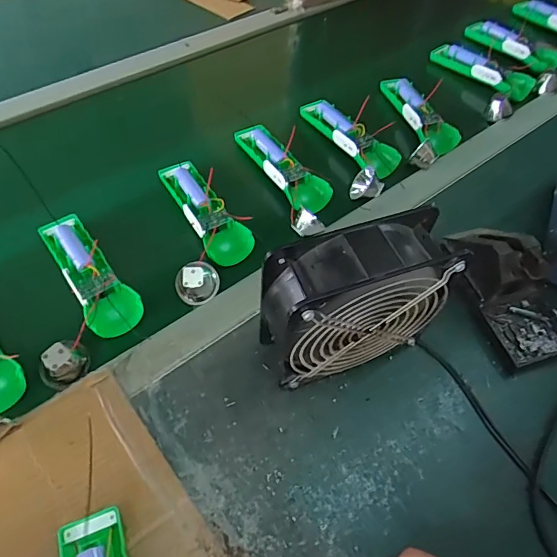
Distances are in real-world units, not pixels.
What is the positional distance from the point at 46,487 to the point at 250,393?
0.567 ft

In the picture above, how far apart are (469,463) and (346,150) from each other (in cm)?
35.7

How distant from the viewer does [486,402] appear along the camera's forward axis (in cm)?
40.6

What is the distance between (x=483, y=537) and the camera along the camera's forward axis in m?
0.35

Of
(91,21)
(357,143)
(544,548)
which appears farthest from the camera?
(91,21)

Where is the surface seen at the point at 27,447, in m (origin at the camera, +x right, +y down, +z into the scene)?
(-0.199, 0.135, 0.365)

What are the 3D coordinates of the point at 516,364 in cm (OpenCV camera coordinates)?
(21.7, 7.9, 41.8)

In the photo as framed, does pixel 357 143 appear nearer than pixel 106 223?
Yes

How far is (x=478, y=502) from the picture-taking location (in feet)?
1.20

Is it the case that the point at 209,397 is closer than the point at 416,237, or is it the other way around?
the point at 416,237

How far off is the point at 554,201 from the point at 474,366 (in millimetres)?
199

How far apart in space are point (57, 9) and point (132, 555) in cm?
80.6

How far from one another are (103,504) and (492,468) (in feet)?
1.02

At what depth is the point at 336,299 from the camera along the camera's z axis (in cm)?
31.1

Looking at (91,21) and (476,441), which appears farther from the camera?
(91,21)

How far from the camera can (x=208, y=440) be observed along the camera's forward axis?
0.38 metres

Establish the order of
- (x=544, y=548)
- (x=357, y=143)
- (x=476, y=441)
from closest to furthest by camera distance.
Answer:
(x=544, y=548)
(x=476, y=441)
(x=357, y=143)

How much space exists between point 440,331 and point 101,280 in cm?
33.0

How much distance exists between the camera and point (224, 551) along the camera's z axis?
335mm

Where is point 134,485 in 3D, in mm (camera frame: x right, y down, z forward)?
(-111, 159, 353)

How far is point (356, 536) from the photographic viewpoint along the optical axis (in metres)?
0.35

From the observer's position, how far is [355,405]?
407mm

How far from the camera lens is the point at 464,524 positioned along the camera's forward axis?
14.03 inches
